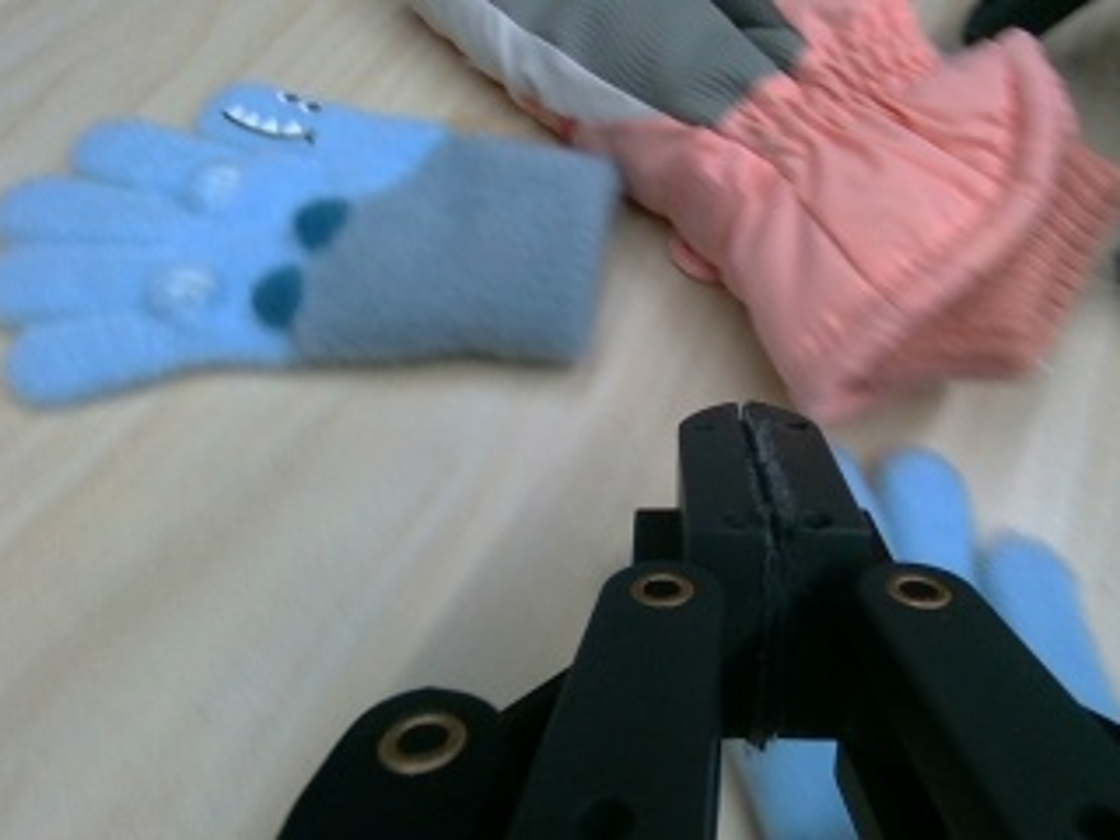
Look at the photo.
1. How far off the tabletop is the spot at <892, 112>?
around 44 mm
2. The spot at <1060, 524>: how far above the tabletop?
around 0 mm
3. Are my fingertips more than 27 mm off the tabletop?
yes
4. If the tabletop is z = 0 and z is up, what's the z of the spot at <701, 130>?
around 33 mm
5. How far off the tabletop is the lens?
around 150 mm
